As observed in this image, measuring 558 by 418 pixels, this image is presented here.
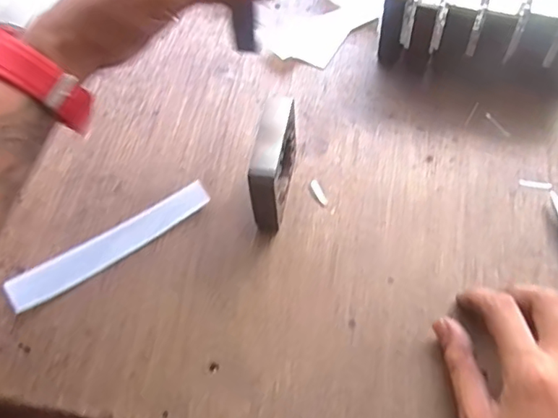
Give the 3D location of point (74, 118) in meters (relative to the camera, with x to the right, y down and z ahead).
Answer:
(-0.121, -0.054, 0.320)

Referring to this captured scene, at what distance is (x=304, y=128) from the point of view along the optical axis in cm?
46.3

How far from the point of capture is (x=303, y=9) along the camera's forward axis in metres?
0.543

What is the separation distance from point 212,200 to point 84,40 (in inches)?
6.76

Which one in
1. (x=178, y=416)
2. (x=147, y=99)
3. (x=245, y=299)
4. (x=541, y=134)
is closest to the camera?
(x=178, y=416)

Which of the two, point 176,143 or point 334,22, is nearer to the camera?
point 176,143

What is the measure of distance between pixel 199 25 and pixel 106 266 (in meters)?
0.265

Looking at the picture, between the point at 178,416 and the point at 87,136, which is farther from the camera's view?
the point at 87,136

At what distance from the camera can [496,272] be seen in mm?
388

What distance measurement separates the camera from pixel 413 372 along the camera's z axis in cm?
35.9

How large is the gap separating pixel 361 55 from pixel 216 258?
244 millimetres

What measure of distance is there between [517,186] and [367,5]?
9.60 inches

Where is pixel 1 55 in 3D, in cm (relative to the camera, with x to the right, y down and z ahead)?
(-14.8, -8.3, 28.7)

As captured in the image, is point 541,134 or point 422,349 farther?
point 541,134

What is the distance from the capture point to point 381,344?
0.369m

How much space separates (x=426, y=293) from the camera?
1.264 feet

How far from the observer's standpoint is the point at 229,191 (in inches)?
17.20

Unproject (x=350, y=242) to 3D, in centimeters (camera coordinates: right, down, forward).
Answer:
(5.5, 2.5, 41.0)

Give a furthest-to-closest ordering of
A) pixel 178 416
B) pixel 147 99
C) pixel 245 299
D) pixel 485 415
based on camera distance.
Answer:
pixel 147 99
pixel 245 299
pixel 178 416
pixel 485 415

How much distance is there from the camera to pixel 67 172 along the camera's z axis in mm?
456

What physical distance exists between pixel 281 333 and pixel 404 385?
8.7 centimetres

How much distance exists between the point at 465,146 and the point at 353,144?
0.093 meters

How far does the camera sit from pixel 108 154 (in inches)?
18.28
